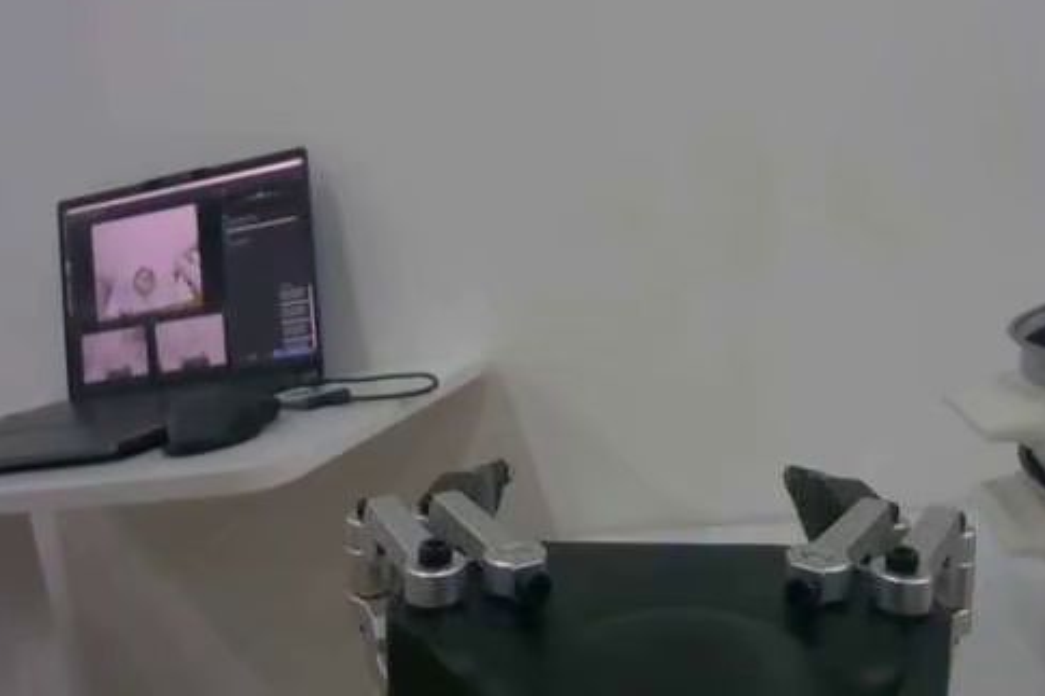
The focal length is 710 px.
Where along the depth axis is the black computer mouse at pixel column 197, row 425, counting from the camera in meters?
0.510 metres
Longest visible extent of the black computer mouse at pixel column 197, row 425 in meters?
0.084 metres
